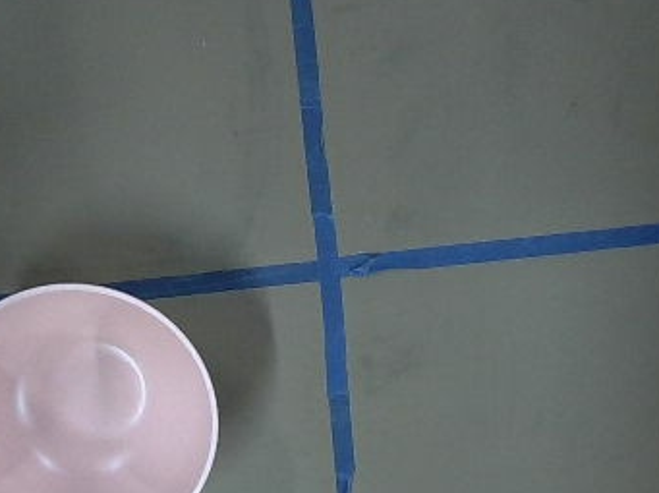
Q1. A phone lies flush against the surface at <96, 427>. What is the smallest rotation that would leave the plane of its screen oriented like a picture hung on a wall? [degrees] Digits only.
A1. 85

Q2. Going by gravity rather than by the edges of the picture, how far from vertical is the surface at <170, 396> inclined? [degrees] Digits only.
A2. 49

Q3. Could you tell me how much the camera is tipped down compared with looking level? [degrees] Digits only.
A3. 83

